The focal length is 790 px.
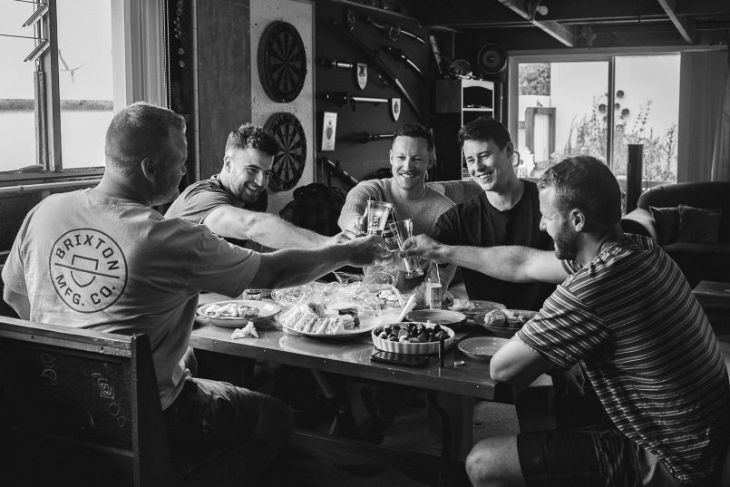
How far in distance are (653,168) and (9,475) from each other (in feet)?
32.9

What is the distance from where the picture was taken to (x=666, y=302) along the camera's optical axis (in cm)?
193

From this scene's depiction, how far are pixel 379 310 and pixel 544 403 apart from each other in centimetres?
67

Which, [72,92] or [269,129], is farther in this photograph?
[269,129]

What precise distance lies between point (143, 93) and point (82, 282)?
2910mm

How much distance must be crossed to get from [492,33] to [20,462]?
30.9 ft

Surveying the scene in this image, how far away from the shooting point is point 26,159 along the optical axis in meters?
4.33

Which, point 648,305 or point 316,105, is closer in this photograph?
point 648,305

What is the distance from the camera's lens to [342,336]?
8.48 ft

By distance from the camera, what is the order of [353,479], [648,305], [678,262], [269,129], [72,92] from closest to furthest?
[648,305] → [353,479] → [72,92] → [269,129] → [678,262]

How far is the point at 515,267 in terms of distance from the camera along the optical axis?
304cm

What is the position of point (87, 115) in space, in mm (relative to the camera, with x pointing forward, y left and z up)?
(4655, 1634, 753)

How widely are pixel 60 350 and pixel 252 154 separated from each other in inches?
68.0

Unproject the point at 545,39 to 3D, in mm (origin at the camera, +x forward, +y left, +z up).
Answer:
(10331, -2358, 2666)

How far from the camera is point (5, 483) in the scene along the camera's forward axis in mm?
2138

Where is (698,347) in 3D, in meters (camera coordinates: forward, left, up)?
(1.96, -0.83, -0.26)

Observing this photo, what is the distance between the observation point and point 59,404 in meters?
1.98

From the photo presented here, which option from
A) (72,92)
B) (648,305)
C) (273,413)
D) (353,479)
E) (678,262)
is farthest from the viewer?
(678,262)

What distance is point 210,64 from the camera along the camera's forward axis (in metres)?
5.21

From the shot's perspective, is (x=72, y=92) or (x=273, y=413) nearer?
(x=273, y=413)

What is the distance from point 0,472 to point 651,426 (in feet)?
5.61

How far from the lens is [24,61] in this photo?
4.26m

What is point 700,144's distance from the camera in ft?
31.4
